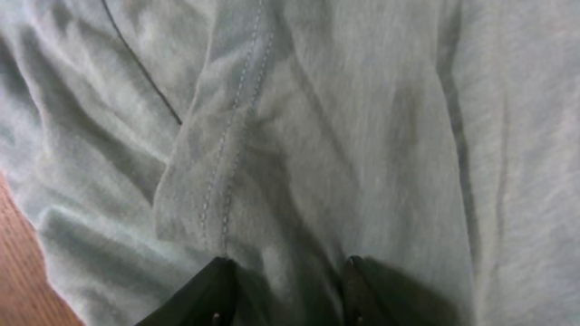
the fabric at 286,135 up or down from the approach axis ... up
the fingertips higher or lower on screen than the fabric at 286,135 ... lower
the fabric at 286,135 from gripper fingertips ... 4.5 cm
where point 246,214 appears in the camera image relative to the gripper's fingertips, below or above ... above
